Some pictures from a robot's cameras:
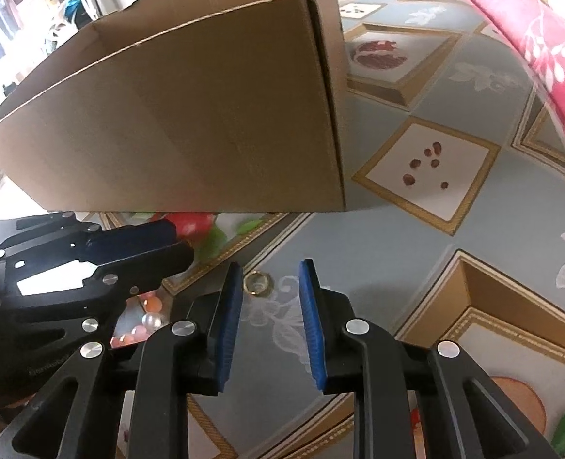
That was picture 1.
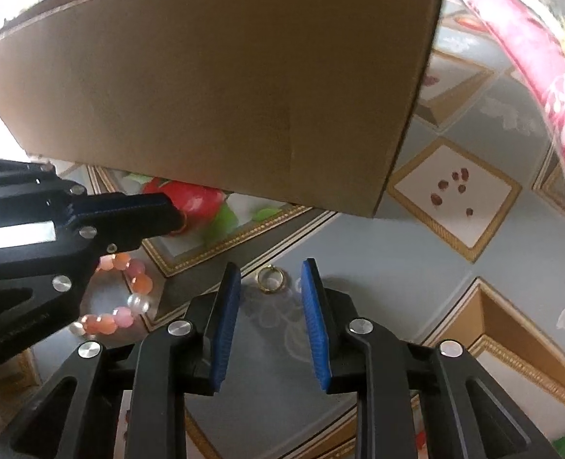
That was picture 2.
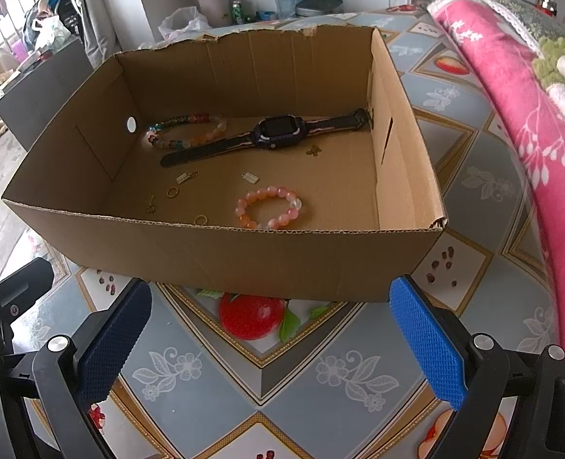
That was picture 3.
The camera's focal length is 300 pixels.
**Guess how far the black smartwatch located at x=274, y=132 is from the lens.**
about 11.7 inches

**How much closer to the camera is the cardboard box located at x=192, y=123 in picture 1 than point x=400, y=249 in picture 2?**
1.0 inches

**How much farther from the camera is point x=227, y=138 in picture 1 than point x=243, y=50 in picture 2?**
1.5 inches

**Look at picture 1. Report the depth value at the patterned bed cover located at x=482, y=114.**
about 6.0 inches

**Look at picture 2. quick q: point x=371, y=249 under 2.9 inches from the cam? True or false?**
false

